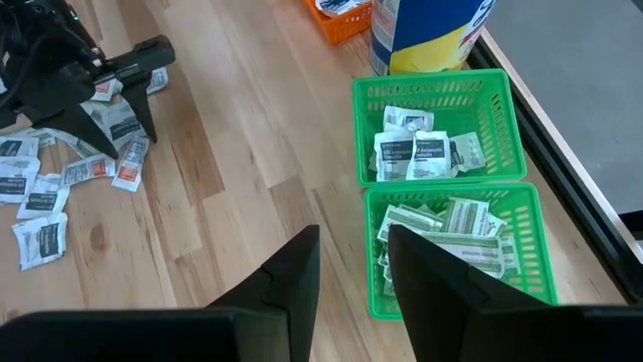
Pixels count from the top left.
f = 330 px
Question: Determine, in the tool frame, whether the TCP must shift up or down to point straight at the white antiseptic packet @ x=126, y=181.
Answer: down

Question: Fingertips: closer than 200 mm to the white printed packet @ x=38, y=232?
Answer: No.

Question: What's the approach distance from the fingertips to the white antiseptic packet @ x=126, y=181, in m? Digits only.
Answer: 0.25

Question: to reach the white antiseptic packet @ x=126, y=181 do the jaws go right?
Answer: No.

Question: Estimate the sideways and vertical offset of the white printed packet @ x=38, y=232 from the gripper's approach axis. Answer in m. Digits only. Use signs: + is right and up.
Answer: -0.34, -0.13

